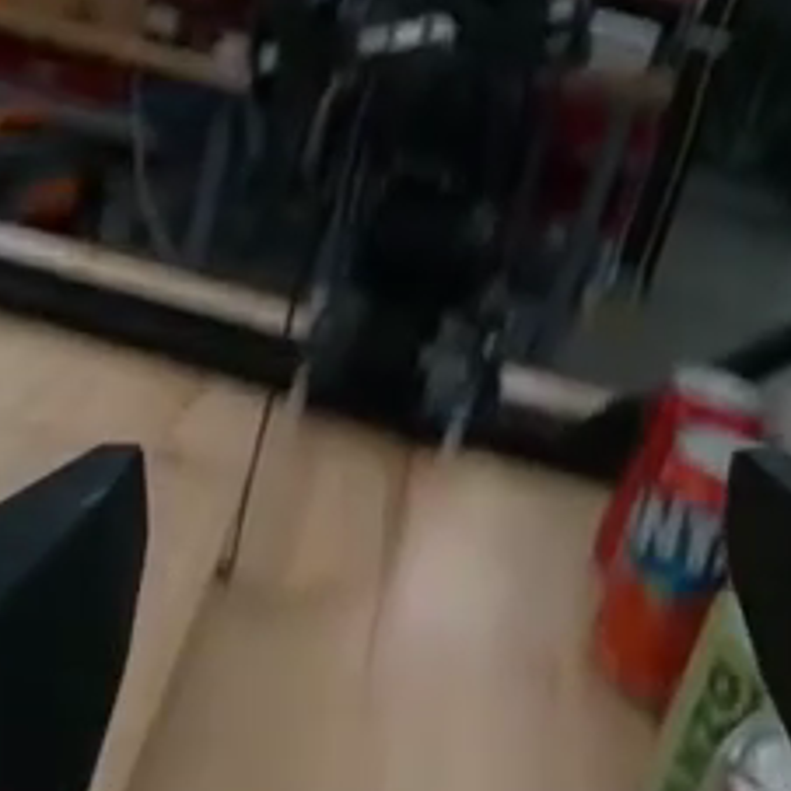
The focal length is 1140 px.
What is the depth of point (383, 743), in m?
0.464
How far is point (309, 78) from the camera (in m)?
0.583
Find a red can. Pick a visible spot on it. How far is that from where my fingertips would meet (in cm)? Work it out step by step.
Where the fingertips would meet: at (449, 506), depth ≈ 11.0 cm
Red can: at (666, 575), depth ≈ 51.3 cm
Ahead = object depth − fingertip depth = 51.3 − 11.0 = 40.3 cm
Right of the fingertips ≈ 13.6 cm
Down from the fingertips ≈ 10.2 cm
Distance = √(ahead² + right² + down²) = √(40.3² + 13.6² + 10.2²) = 43.7 cm
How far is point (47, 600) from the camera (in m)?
0.079
